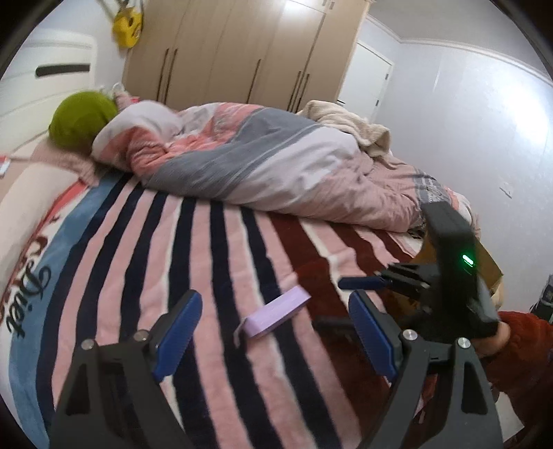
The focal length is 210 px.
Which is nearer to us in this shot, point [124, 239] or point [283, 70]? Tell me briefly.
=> I'd say point [124, 239].
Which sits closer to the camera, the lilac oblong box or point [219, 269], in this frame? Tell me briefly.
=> That would be the lilac oblong box.
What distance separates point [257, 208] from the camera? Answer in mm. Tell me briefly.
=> Roughly 497 mm from the viewpoint.
